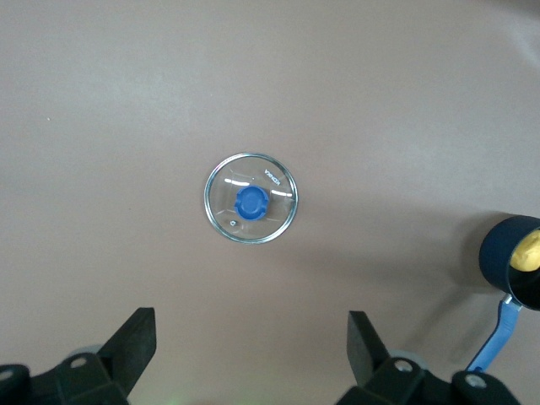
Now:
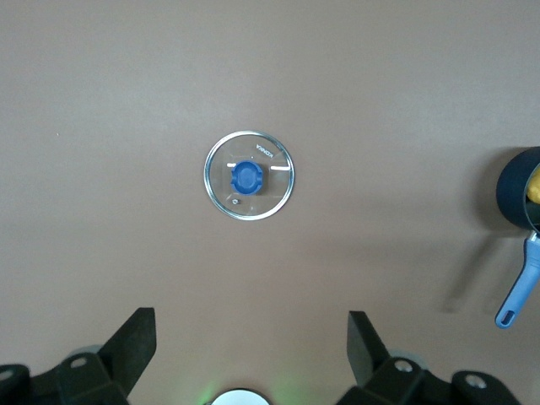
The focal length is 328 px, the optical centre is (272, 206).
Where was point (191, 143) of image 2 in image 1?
[197, 155]
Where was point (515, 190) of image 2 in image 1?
[500, 254]
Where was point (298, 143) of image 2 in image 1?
[306, 174]
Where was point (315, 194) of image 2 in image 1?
[314, 227]
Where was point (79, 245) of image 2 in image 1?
[53, 242]
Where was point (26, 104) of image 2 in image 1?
[16, 79]
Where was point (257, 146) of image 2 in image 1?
[266, 171]
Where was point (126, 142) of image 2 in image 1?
[126, 141]
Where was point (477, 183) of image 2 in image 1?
[464, 239]
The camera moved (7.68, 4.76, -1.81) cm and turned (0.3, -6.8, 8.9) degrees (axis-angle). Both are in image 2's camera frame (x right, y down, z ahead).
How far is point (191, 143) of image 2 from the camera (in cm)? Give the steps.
Match in image 1: (197, 155)
Lens distortion: small
Corrected for the turn = (197, 155) rotated by (-0.3, 6.8, -8.9) degrees = (230, 167)
Disparity in x = 230 - 191 = 39 px
Pixels from centre = 230 - 272 = -42 px
Depth = (focal length * move right - pixels from centre * move ahead) / disparity = (328 * 7.68 - (-42) * (-1.81)) / 39 = (2519.04 - 76.02) / 39 = 2443.02 / 39 = 62.6 cm
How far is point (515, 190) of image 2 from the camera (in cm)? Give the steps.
Match in image 1: (500, 254)
Lens distortion: small
Corrected for the turn = (500, 254) rotated by (-0.3, 6.8, -8.9) degrees = (569, 218)
Disparity in x = 569 - 515 = 54 px
Pixels from centre = 569 - 272 = 297 px
Depth = (focal length * move right - pixels from centre * move ahead) / disparity = (328 * 7.68 - 297 * (-1.81)) / 54 = (2519.04 - (-537.57)) / 54 = 3056.61 / 54 = 56.6 cm
